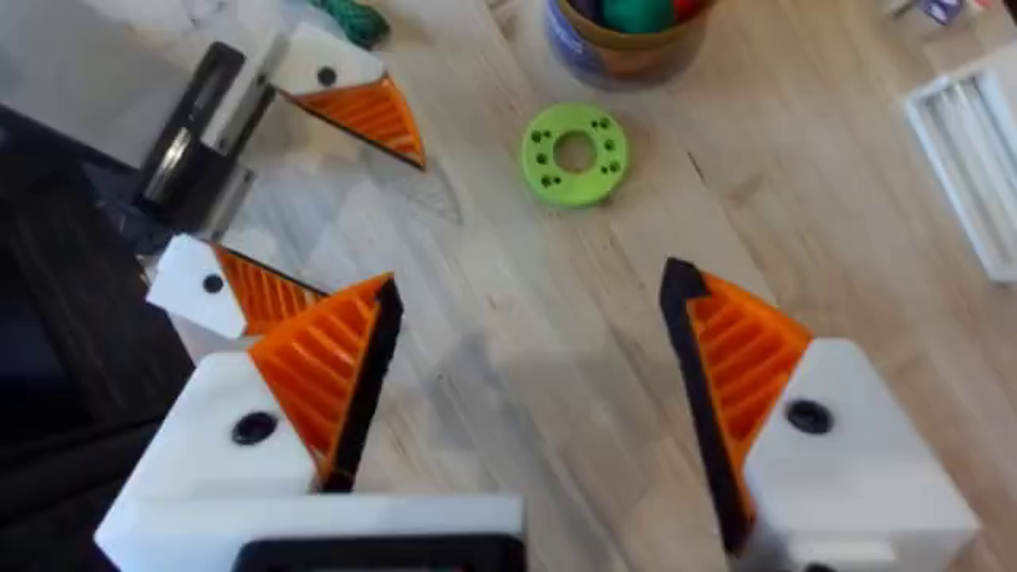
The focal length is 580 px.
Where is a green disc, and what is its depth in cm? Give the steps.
Location: (569, 189)
Edges: (522, 154), (626, 154)
Apparent size = 626 - 522 = 104 px
Actual size ≈ 8.9 cm
Distance from the camera = focal length * actual size / apparent size = 580 * 8.9 / 104 = 49.6 cm
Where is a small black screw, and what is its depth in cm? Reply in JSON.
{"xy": [256, 426], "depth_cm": 14.2}
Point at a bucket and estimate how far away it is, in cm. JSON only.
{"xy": [601, 53], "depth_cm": 42.5}
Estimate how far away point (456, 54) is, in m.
0.519
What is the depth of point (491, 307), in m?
0.496
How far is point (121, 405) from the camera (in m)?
1.378
